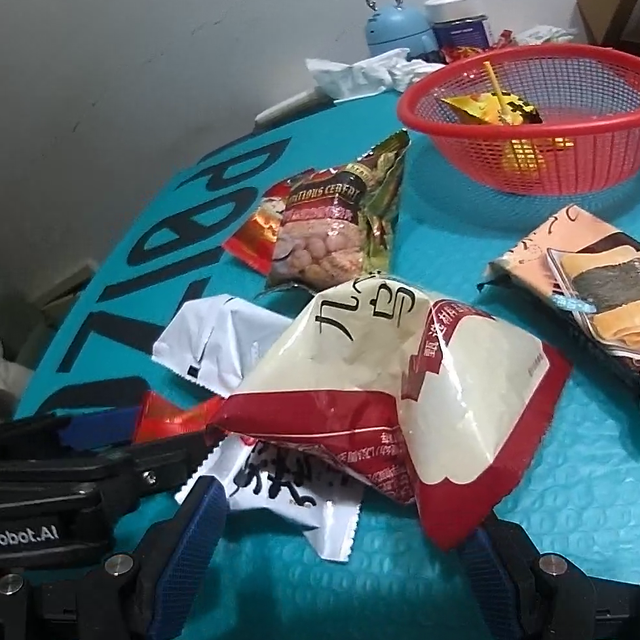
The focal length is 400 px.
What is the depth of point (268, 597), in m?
0.134
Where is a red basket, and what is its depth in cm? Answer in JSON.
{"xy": [617, 145], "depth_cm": 13.1}
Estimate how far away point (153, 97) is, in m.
0.489
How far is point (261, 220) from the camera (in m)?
0.250
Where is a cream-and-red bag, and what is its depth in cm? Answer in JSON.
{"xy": [397, 388], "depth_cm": 10.7}
